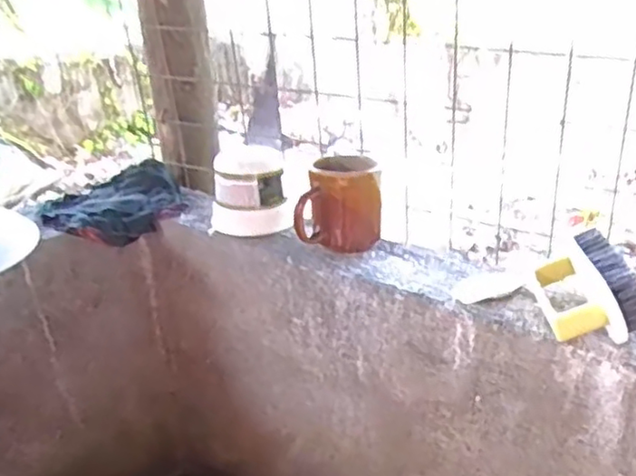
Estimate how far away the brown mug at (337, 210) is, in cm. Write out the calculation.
Endpoints: (338, 154), (337, 253)
Real size ~ 10.1 cm
Size in the image = sqrt((338 - 337)**2 + (253 - 154)**2) = 99 px
Focal length ~ 650 px
Depth = focal length * real size / size in the image = 650 * 10.1 / 99 = 66.3 cm
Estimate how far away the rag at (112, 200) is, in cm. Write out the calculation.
Endpoints: (43, 227), (170, 173)
Real size ~ 16.8 cm
Size in the image = sqrt((170 - 43)**2 + (227 - 173)**2) = 138 px
Depth = focal length * real size / size in the image = 650 * 16.8 / 138 = 79.1 cm
